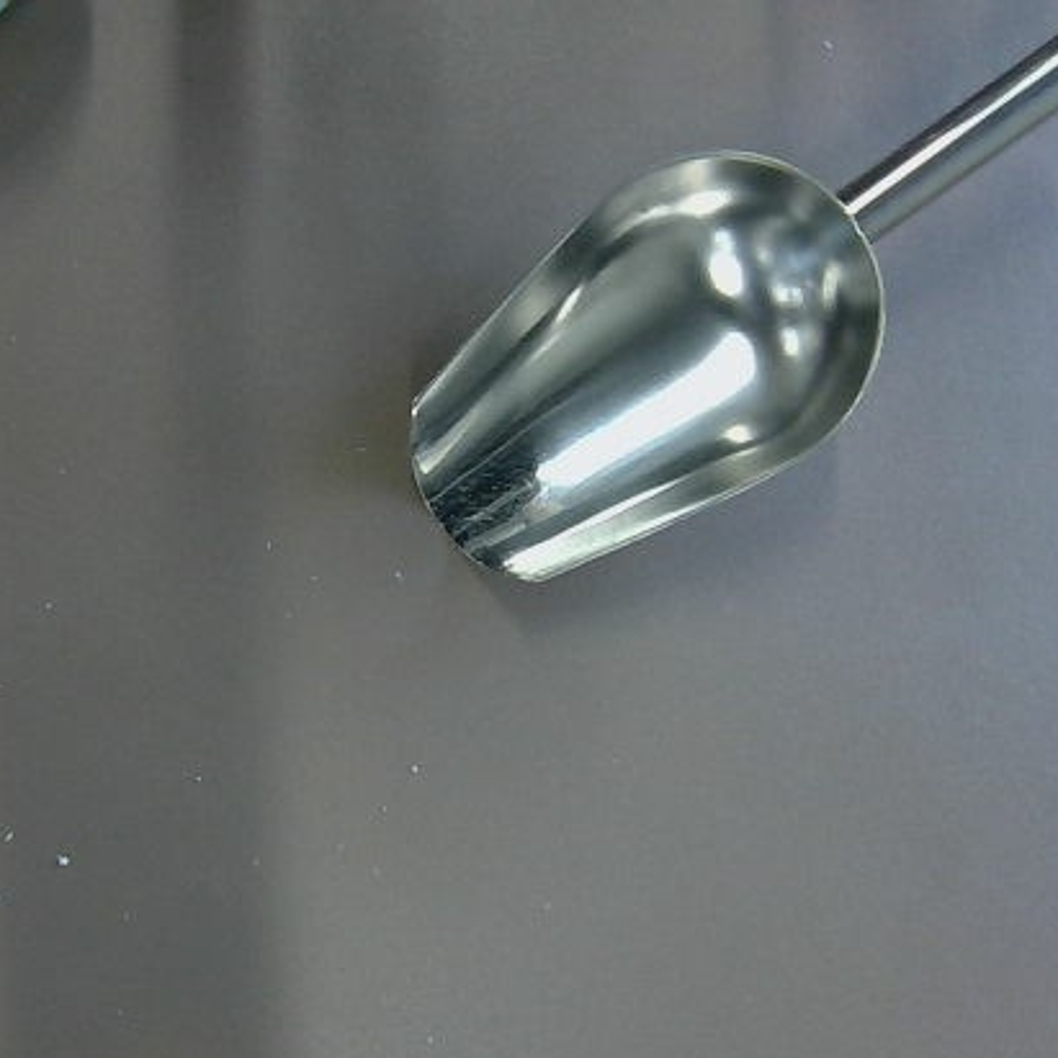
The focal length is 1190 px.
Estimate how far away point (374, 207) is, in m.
0.390
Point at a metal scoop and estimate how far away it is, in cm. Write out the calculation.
Pixel: (655, 361)
Edge pixels: (708, 155), (863, 387)
Apparent size = √((863 - 708)² + (387 - 155)²) = 279 px
Physical size ≈ 8.1 cm
Distance = focal length · physical size / apparent size = 1190 · 8.1 / 279 = 34.5 cm
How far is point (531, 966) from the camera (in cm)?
38.2
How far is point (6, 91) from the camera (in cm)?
39.4
